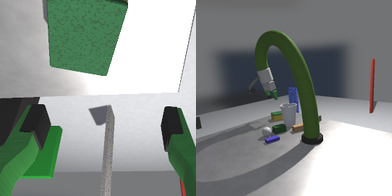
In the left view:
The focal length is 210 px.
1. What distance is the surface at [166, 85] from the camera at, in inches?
Its depth is about 11.8 in.
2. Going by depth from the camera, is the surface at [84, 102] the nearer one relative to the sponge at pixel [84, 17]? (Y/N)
N
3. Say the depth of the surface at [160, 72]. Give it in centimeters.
27.5 cm, roughly.
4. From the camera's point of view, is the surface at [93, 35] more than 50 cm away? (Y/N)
N
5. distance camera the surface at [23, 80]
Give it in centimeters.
The surface at [23, 80] sits about 32.3 cm away.
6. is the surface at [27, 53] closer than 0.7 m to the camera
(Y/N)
Y
